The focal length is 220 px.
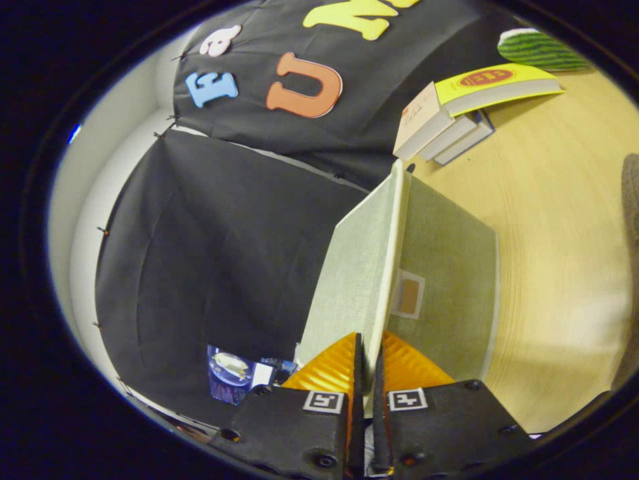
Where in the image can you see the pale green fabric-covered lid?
[359, 267]

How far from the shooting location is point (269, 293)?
3.402 feet

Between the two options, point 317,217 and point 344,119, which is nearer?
point 344,119

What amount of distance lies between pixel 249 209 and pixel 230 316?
2.038ft

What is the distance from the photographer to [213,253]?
100.5 centimetres

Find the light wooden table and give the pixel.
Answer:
[565,220]

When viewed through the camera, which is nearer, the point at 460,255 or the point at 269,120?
the point at 460,255

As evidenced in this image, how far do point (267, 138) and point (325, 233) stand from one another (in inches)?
24.70

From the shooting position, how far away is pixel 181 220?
98.1cm

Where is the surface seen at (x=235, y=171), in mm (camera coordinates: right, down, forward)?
(-439, -391, 997)

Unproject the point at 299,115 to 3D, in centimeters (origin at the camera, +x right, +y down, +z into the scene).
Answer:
(-11.5, -60.0, 78.3)

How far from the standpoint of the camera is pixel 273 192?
1.02 metres

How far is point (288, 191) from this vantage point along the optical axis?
1023mm

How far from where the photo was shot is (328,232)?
1.04 metres

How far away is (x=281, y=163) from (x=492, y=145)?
0.92 m

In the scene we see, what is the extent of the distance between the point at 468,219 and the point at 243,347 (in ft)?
4.03

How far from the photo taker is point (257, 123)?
0.88 m

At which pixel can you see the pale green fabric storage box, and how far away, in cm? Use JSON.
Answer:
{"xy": [448, 280], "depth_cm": 16.1}

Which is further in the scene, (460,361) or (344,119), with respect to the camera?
(344,119)

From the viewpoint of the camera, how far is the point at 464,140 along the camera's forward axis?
1.099ft

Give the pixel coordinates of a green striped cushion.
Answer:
(542,50)
